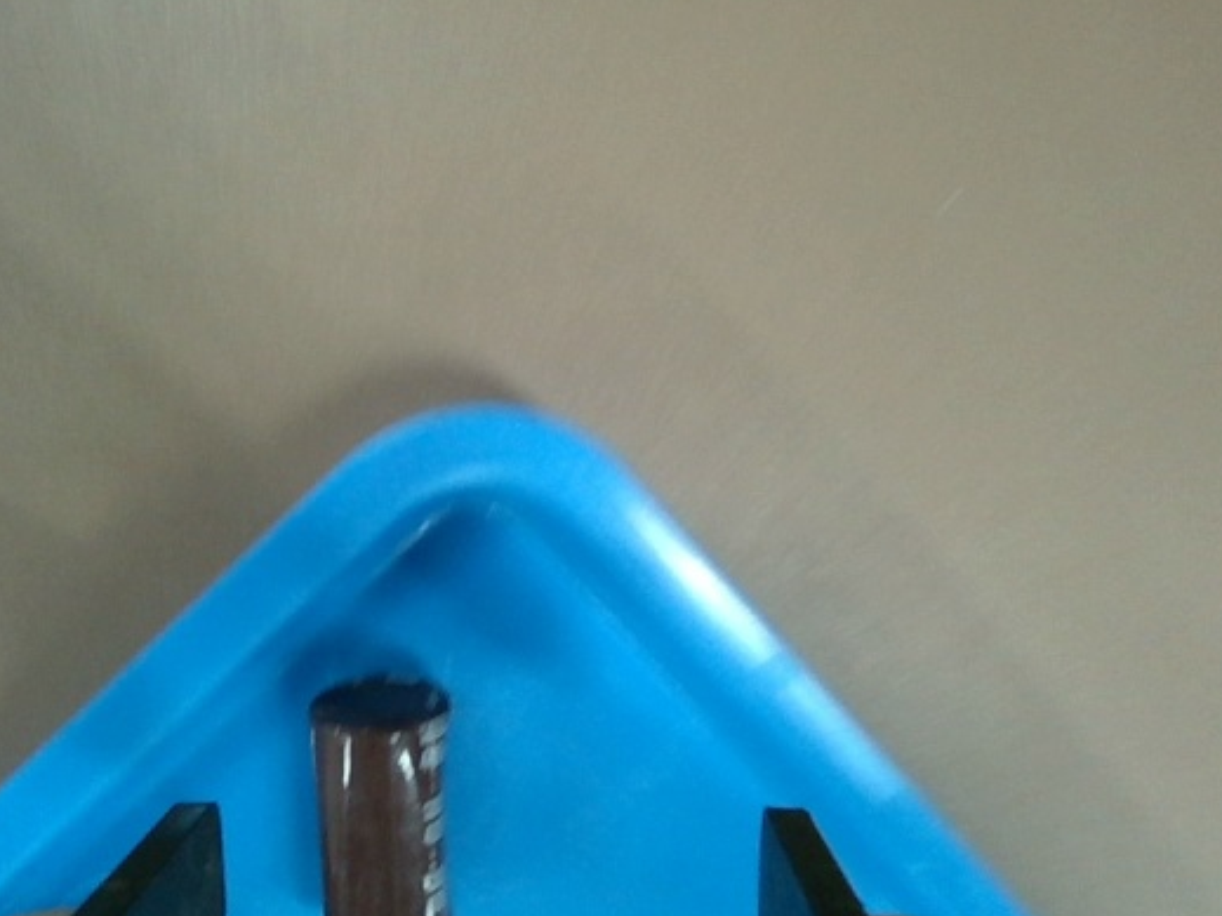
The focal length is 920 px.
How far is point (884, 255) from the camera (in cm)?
20.1
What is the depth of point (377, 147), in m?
0.184
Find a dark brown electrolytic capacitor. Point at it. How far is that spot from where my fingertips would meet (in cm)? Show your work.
Where the fingertips would meet: at (491, 856), depth ~ 16.4 cm
Dark brown electrolytic capacitor: at (380, 832), depth ~ 18.8 cm
Forward = object depth - fingertip depth = 18.8 - 16.4 = 2.4 cm
Right of the fingertips ~ -2.4 cm
Down from the fingertips ~ 0.4 cm
Distance = sqrt(forward**2 + right**2 + down**2) = sqrt(2.4**2 + (-2.4)**2 + 0.4**2) = 3.4 cm
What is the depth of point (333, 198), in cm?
18.5
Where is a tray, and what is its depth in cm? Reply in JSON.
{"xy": [142, 749], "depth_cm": 16.9}
